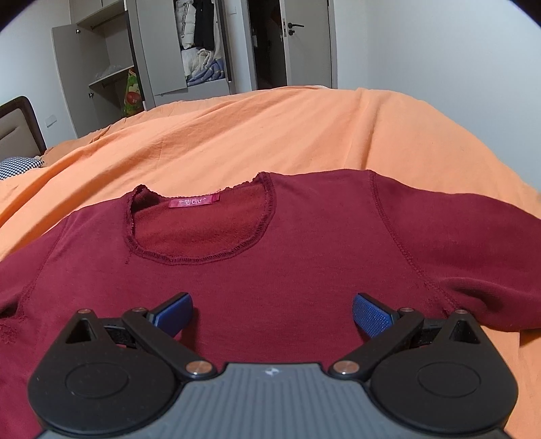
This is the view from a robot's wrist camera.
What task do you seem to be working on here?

Handling or folding a shirt

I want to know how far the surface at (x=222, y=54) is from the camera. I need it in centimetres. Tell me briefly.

Roughly 200 centimeters from the viewpoint.

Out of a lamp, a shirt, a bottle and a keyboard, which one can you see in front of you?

Shirt

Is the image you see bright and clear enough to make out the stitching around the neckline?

Yes, the scene is well lit and the stitching is clearly visible.

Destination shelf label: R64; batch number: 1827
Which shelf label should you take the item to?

Shelf R64

